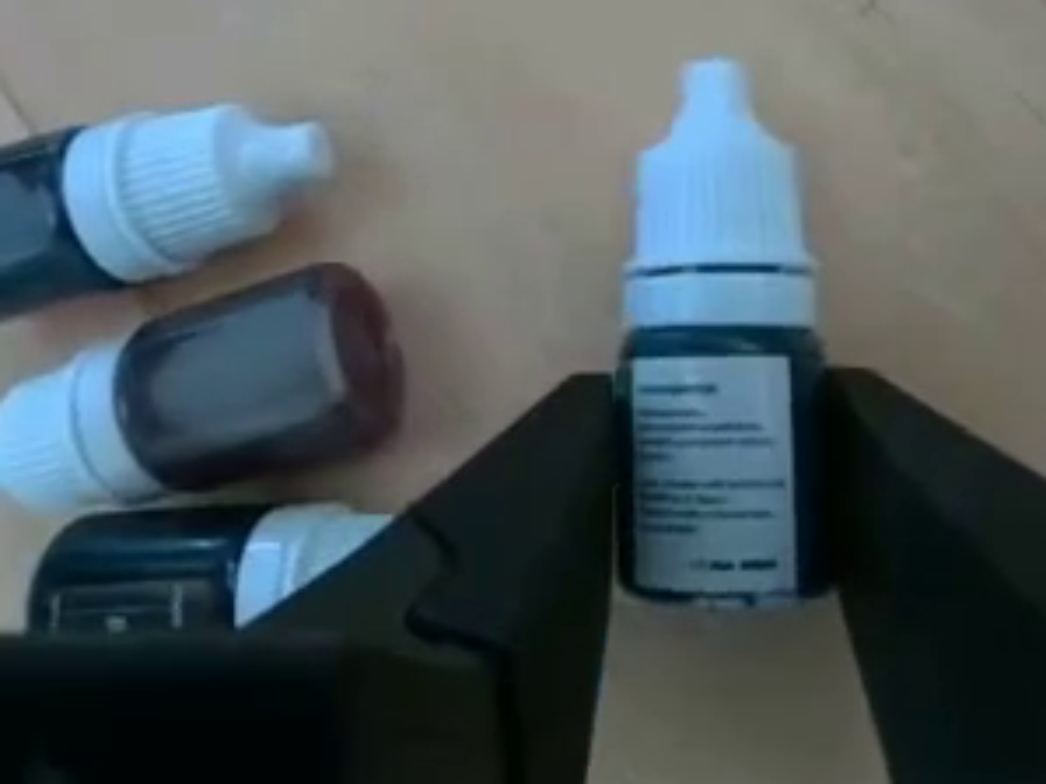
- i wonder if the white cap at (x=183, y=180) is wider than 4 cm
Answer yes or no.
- No
